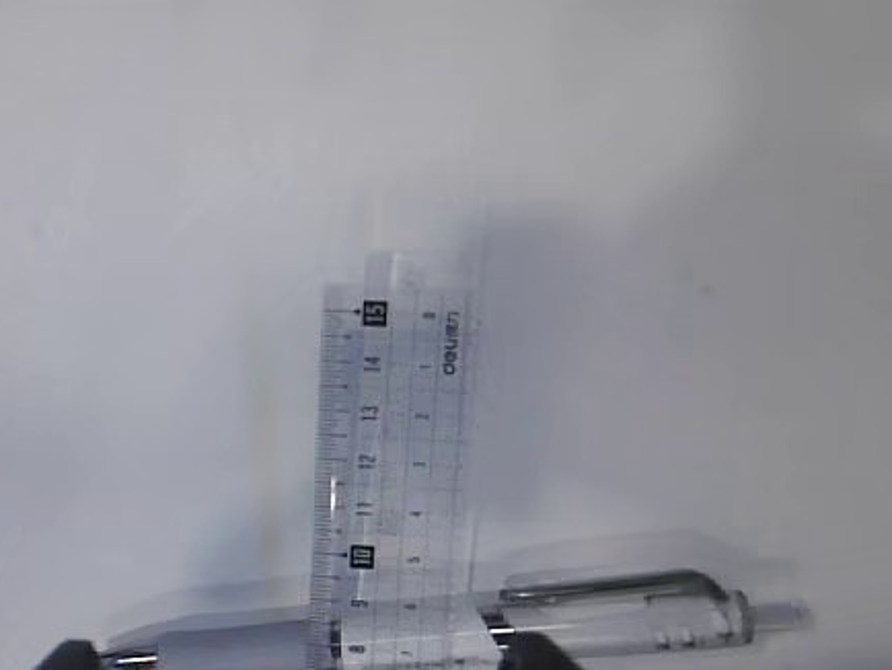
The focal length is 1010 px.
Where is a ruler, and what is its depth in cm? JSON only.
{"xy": [395, 333], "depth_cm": 20.1}
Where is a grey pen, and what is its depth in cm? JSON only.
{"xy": [675, 607], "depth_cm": 20.8}
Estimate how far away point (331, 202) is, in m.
0.221
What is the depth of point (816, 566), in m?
0.211
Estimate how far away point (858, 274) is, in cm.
21.0
